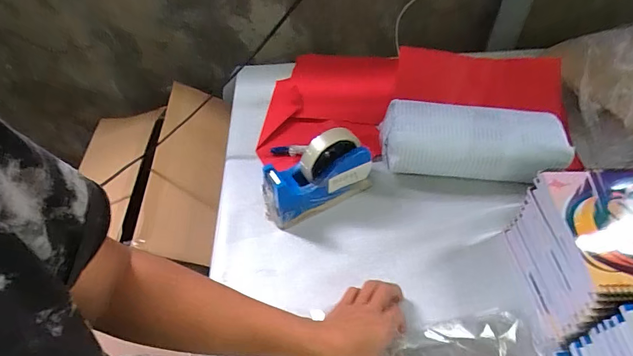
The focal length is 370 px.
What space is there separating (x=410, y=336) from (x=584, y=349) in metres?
0.179

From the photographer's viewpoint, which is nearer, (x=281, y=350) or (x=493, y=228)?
(x=281, y=350)

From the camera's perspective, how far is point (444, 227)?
20.89 inches

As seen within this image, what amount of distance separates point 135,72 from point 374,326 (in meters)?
0.848

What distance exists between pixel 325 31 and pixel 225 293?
638 millimetres

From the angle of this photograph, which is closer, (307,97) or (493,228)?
(493,228)

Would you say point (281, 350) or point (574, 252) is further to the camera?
point (574, 252)

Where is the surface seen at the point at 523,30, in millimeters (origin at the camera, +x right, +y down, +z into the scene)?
(473, -337, 852)

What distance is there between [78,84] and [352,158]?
796mm

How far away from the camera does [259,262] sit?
505 mm

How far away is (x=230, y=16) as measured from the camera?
0.811m

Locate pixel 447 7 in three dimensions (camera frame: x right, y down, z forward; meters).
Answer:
(0.295, -0.383, 0.840)

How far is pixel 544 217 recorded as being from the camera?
0.448m

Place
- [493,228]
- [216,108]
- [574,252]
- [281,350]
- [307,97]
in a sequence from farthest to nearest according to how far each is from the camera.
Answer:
[216,108], [307,97], [493,228], [574,252], [281,350]

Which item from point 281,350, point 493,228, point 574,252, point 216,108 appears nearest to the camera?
point 281,350

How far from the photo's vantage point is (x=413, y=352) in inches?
16.94

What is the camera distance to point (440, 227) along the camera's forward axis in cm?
53.1

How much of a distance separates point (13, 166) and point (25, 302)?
0.082 metres

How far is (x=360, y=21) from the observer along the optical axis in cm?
82.3

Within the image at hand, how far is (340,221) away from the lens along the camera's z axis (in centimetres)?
54.5

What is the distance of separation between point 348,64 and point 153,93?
1.740 feet

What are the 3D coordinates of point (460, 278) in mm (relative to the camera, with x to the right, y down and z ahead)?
(183, 128, 475)

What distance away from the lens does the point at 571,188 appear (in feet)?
1.402
